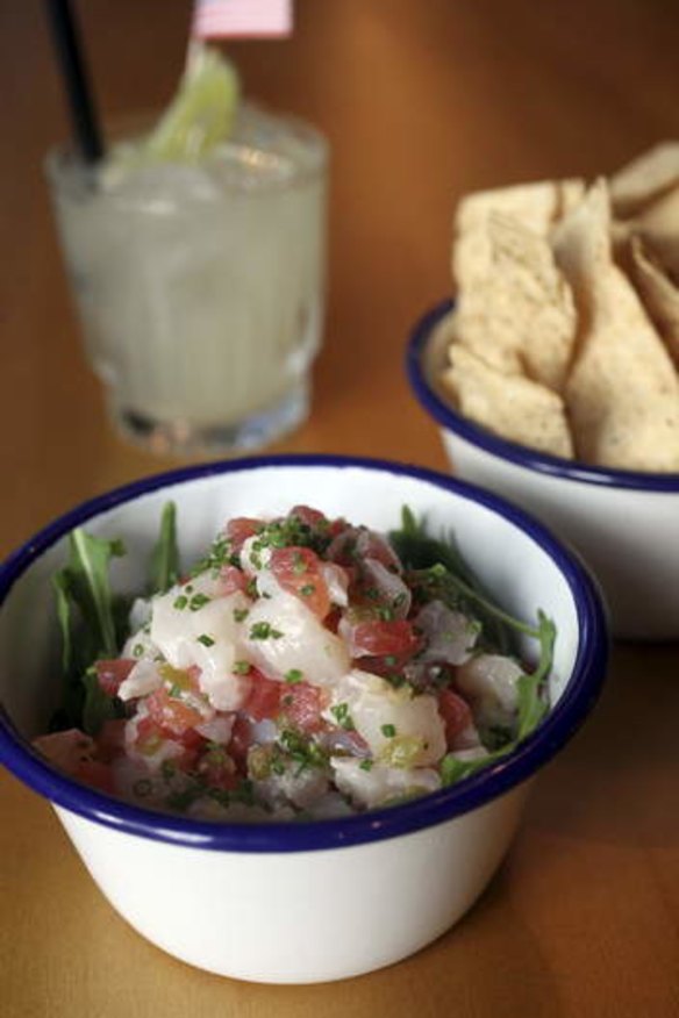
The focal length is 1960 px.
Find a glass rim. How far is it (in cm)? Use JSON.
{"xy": [120, 126], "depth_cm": 60.5}
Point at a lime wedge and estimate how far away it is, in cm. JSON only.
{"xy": [185, 117], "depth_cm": 57.5}
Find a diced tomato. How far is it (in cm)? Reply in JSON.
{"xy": [301, 576], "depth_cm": 40.3}
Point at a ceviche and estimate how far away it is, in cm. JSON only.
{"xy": [290, 671], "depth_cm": 40.1}
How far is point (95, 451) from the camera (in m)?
0.582
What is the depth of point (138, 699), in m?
0.414
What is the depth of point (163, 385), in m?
0.590
